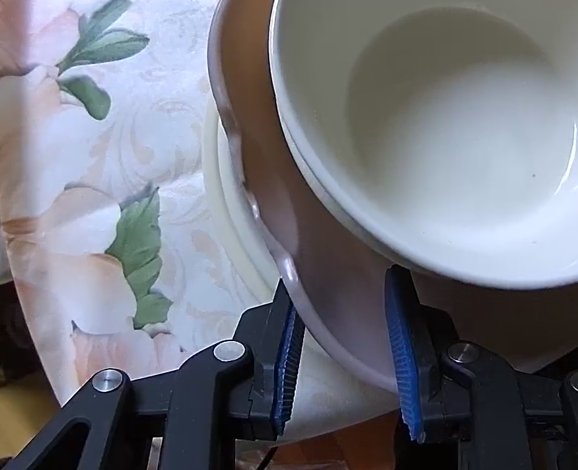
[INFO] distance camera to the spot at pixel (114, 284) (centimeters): 20.1
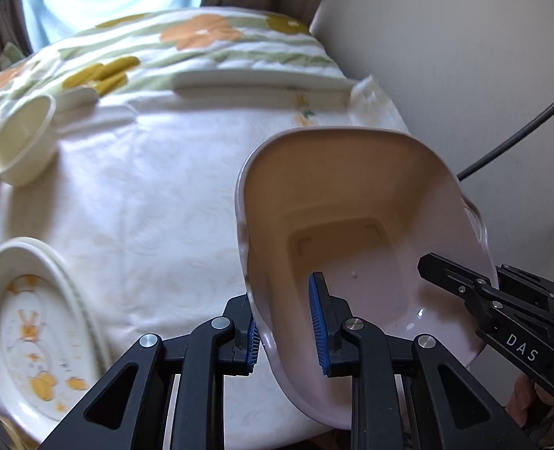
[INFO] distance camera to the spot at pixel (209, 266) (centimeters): 20.9
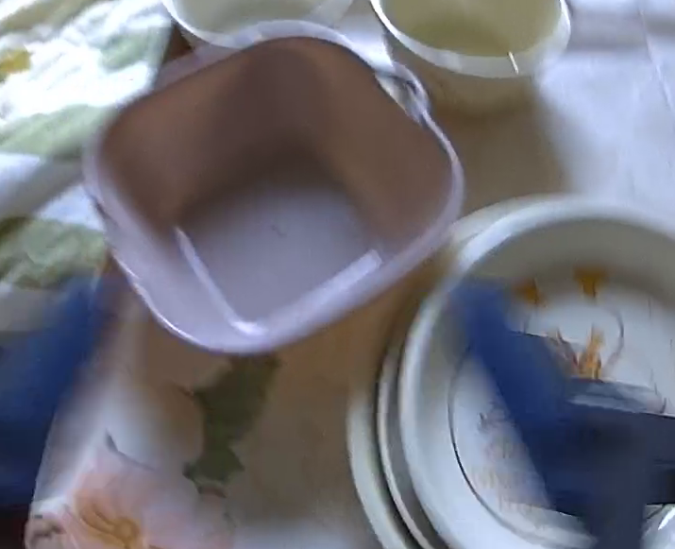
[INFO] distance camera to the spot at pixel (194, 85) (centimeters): 28.3
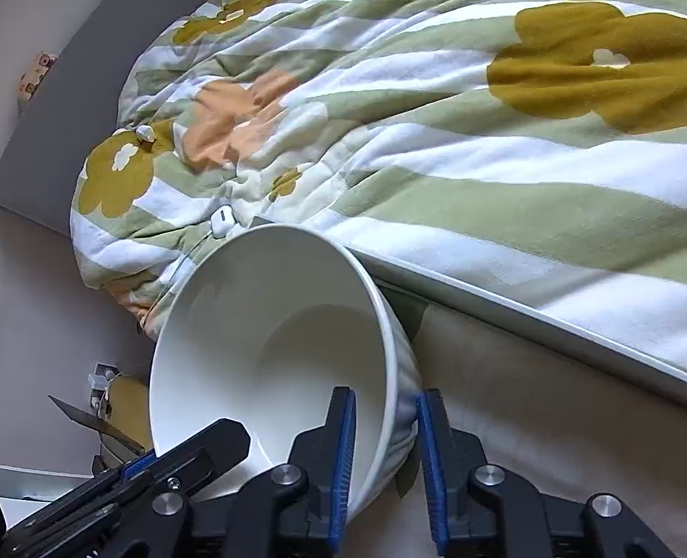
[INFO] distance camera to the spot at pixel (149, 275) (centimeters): 68.0
